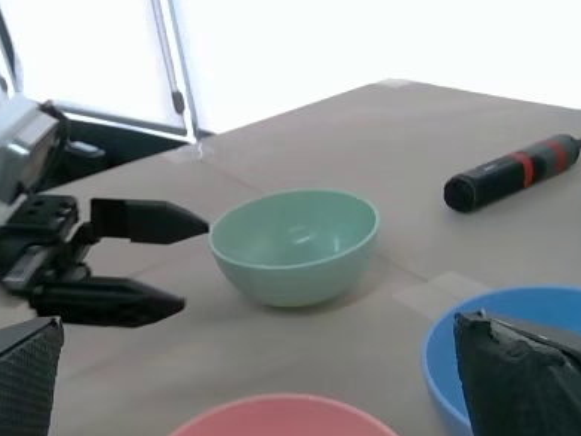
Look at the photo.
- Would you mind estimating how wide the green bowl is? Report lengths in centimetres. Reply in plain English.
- I'd put it at 11.8 cm.
